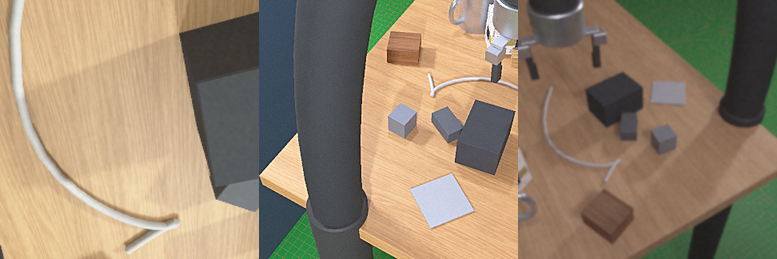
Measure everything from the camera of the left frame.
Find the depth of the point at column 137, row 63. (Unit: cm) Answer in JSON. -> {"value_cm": 23.6}
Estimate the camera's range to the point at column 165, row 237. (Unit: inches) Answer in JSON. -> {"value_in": 12.7}
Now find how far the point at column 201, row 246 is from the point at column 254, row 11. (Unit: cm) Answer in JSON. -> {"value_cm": 19.0}
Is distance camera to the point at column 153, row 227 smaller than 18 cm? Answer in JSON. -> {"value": false}
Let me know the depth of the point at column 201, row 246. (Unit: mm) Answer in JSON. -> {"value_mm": 330}
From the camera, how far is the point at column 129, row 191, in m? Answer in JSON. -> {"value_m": 0.293}
